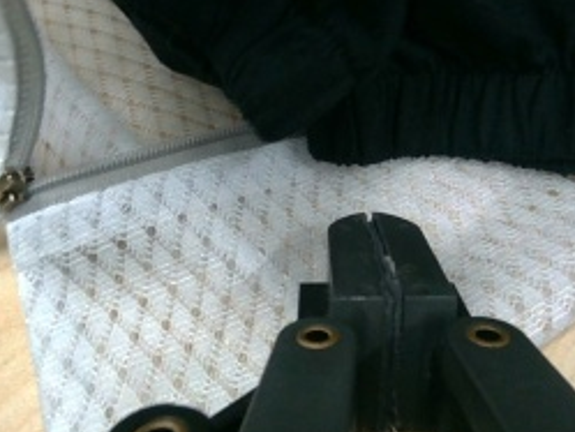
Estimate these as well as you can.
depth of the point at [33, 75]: 11.9 centimeters, roughly.
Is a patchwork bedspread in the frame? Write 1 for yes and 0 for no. 0
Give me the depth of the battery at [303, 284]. I can't tell, because I don't see any battery.
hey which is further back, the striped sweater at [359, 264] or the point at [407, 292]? The camera can't see the striped sweater from here.
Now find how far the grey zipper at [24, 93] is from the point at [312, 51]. About 6.7 centimeters.
